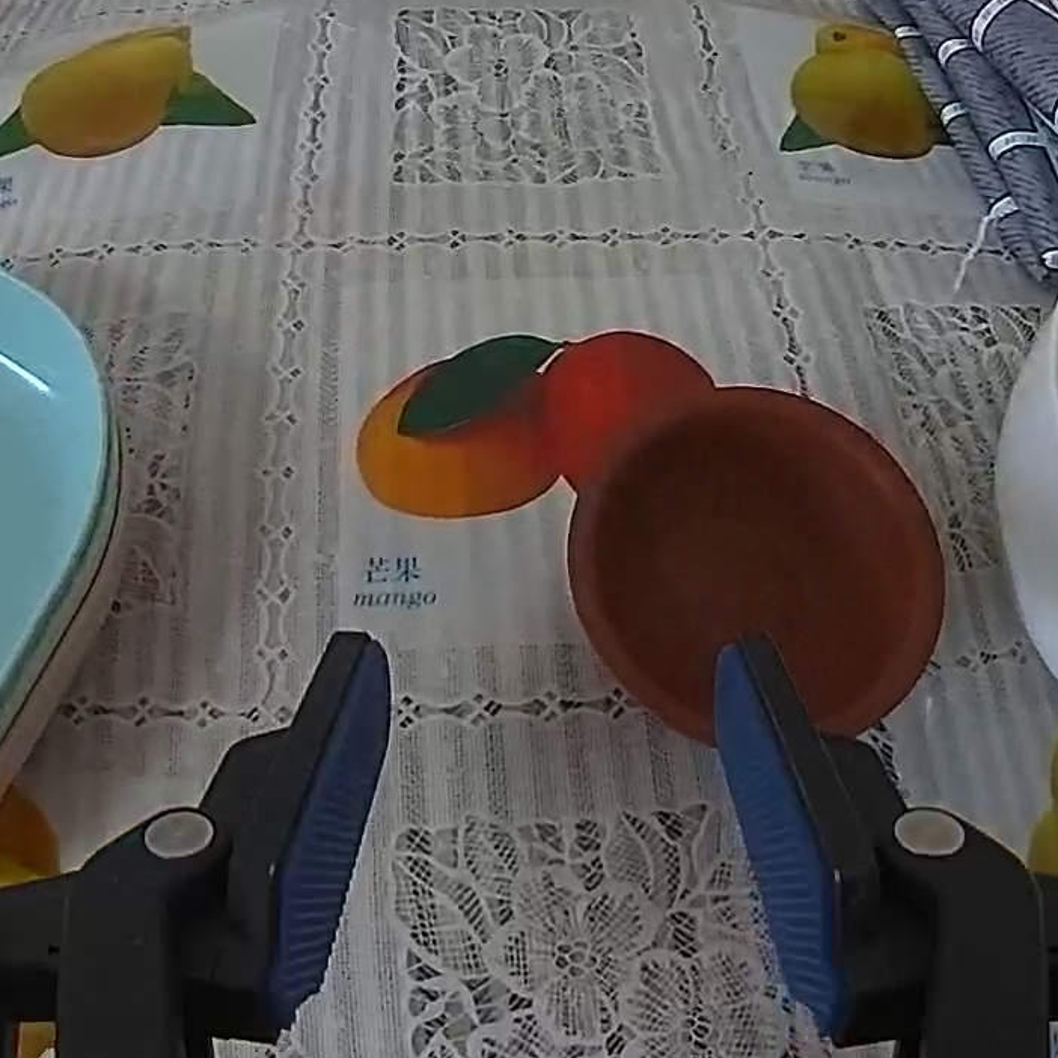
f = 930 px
Suppose the photo fades out column by column, beginning on the right. Is the brown dish at [746, 516] gone before the middle of the picture?
Answer: yes
After a quarter turn to the right, which edge would the brown dish at [746, 516] be closer to, the bottom or top?
Answer: bottom
